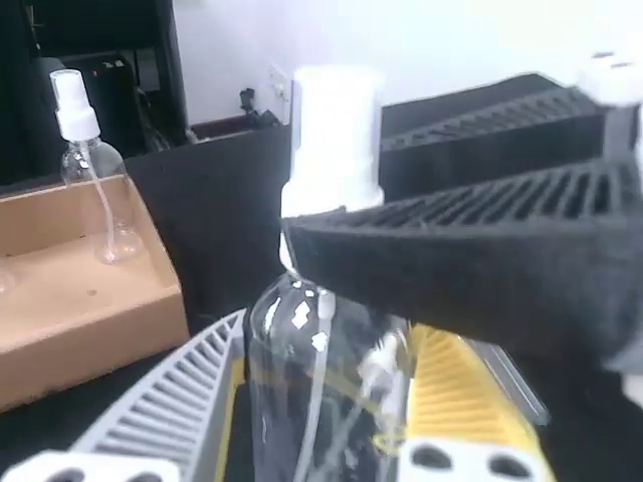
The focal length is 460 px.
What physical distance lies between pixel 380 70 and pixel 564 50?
49.2cm

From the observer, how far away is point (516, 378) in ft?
1.042

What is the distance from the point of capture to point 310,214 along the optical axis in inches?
4.45

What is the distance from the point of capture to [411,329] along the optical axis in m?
0.111

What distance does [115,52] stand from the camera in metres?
1.605

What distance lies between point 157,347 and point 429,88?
3.204ft

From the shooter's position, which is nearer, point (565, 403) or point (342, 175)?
point (342, 175)

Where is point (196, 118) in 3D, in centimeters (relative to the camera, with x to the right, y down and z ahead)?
(-47.6, -48.7, 192.7)

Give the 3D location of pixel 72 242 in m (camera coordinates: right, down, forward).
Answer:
(-0.214, 0.007, 0.415)

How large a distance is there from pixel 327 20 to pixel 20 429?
4.292ft

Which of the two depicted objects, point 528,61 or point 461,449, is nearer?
point 461,449

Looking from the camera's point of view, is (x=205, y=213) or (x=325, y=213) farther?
(x=205, y=213)

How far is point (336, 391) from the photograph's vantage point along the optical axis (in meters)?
0.109

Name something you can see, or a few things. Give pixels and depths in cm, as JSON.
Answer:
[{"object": "bottle", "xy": [302, 332], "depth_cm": 10.8}]

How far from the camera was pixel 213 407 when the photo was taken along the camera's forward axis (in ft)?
0.297

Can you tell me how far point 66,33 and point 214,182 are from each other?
1.361m

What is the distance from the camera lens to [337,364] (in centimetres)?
10.7

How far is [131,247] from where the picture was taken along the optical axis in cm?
39.6
